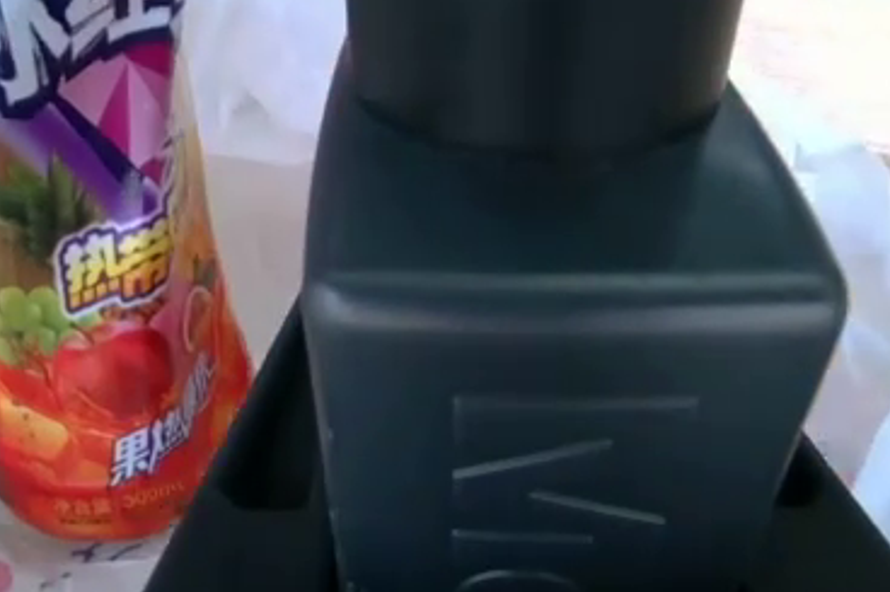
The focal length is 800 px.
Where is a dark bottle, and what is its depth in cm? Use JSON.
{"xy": [576, 300], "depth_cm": 5.3}
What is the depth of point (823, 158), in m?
0.226
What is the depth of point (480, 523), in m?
0.065
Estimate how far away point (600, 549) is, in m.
0.067
